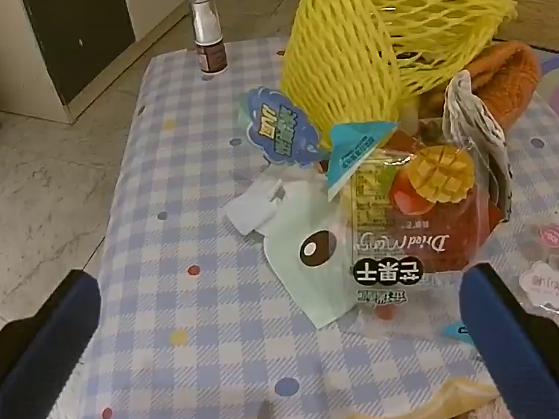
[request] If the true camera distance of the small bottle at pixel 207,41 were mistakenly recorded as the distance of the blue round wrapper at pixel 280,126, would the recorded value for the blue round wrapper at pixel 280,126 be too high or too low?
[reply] too high
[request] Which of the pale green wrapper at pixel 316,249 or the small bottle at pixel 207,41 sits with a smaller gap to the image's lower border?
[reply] the pale green wrapper
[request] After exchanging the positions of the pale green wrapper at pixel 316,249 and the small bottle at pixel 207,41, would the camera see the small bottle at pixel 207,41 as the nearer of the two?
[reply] yes
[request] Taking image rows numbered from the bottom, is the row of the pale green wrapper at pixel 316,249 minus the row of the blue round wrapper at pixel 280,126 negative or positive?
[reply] negative
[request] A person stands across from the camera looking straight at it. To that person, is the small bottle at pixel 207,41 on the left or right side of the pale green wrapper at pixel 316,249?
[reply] right
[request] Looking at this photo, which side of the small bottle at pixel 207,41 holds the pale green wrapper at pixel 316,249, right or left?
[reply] right
